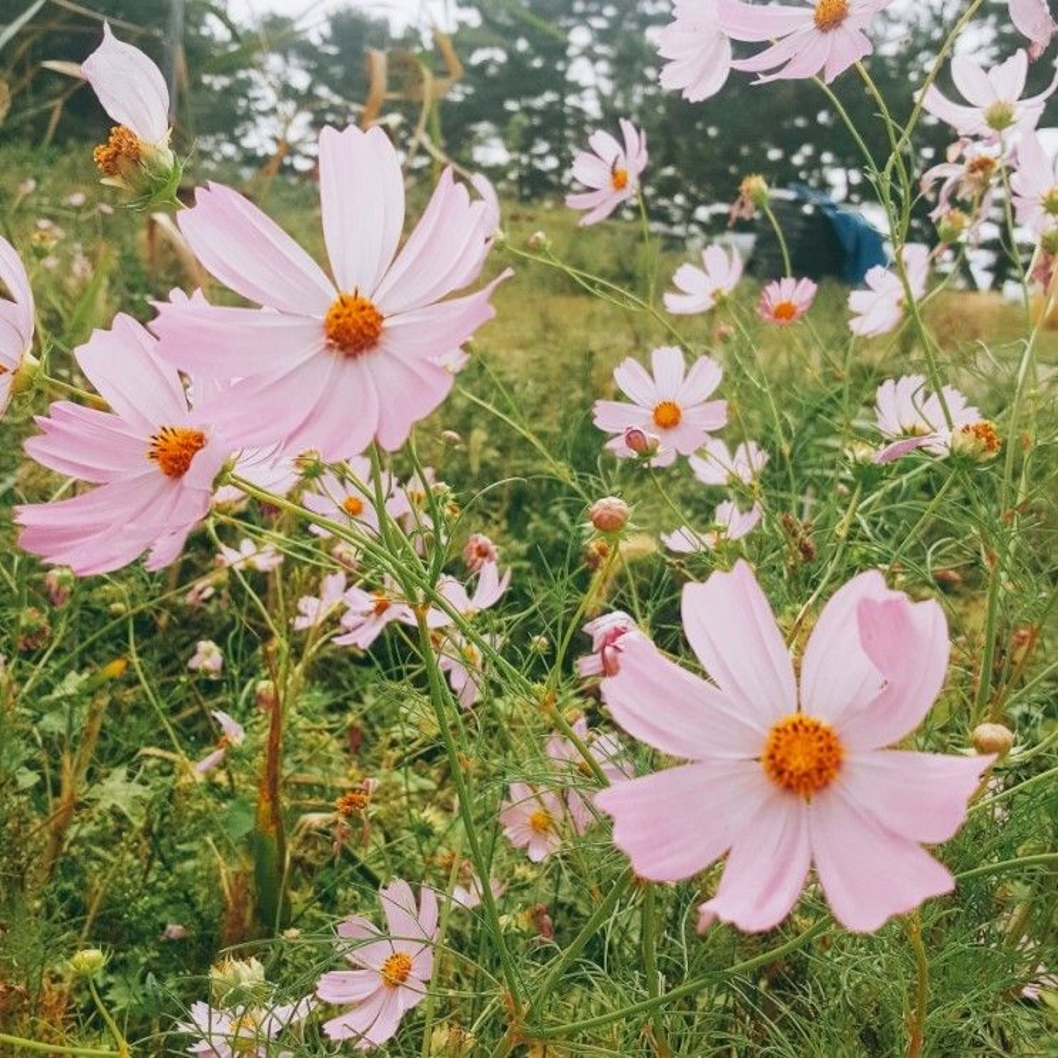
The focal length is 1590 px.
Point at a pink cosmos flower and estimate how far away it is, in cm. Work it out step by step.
Pixel: (792, 755)
Edge pixels: (604, 692), (963, 812)
Span in pixels = √((963 - 604)² + (812 - 692)²) = 379 px
Actual span ≈ 7.3 cm
Depth = focal length · actual span / span in pixels = 1590 · 7.3 / 379 = 30.6 cm
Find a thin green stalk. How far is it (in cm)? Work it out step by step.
Pixel: (467, 815)
Edge pixels: (419, 615), (519, 1014)
Span in pixels = √((519 - 419)² + (1014 - 615)²) = 411 px
Actual span ≈ 9.6 cm
Depth = focal length · actual span / span in pixels = 1590 · 9.6 / 411 = 37.1 cm
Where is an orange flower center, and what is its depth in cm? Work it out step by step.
Pixel: (802, 755)
Edge pixels: (772, 726), (832, 781)
Span in pixels = √((832 - 772)² + (781 - 726)²) = 81 px
Actual span ≈ 1.6 cm
Depth = focal length · actual span / span in pixels = 1590 · 1.6 / 81 = 31.4 cm
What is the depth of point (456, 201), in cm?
34.4
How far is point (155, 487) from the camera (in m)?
0.362
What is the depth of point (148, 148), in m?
0.394
